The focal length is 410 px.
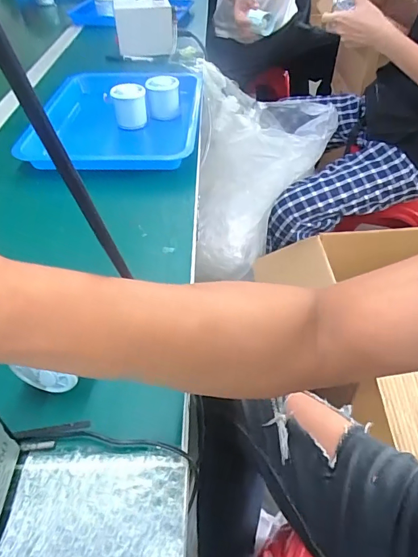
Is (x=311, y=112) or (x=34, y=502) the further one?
(x=311, y=112)

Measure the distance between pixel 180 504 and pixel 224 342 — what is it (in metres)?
0.137

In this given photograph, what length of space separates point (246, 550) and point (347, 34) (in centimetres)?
93.7

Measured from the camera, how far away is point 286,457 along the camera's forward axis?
1.855 feet

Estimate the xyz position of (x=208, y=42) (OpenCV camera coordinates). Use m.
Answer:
(-0.001, -0.948, 1.594)

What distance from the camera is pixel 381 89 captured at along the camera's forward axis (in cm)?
95.8

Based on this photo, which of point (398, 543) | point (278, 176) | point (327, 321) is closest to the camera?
point (327, 321)

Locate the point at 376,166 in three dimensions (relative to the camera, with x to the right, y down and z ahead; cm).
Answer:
(38.7, -26.1, 92.5)

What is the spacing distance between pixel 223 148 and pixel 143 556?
2.613 ft

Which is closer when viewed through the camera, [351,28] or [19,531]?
[19,531]

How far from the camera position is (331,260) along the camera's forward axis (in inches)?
35.65

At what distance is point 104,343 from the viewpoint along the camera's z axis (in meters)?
0.198

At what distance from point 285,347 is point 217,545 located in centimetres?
57.2

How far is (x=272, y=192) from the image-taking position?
1013 mm

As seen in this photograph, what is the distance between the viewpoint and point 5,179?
59.4cm

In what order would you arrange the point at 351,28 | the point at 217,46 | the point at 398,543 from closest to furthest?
the point at 398,543 → the point at 351,28 → the point at 217,46

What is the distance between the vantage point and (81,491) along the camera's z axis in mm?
307

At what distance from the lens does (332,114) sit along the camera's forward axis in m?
1.009

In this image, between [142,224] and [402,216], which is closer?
[142,224]

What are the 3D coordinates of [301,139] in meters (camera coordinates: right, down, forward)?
(0.225, -0.337, 0.971)

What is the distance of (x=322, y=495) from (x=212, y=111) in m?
0.726

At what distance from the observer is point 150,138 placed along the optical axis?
2.389ft

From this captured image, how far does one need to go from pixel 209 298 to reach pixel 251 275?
772 millimetres
